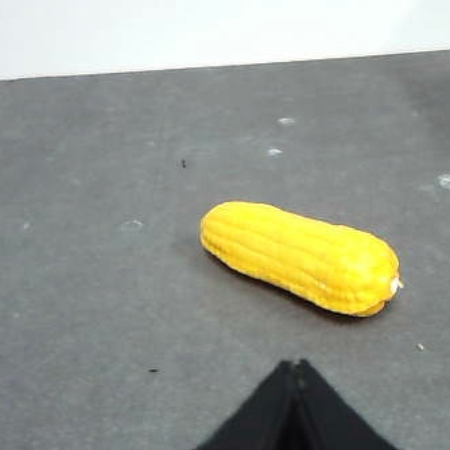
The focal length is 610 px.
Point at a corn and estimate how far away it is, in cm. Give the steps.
Position in the image: (302, 256)
Edges: (290, 291), (311, 219)
Apparent span = √((311 - 290)² + (291 - 219)²) = 75 px
True span ≈ 4.2 cm
Depth = focal length × true span / apparent span = 610 × 4.2 / 75 = 34.2 cm
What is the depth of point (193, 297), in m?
0.349
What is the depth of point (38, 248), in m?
0.400
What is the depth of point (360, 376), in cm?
29.1
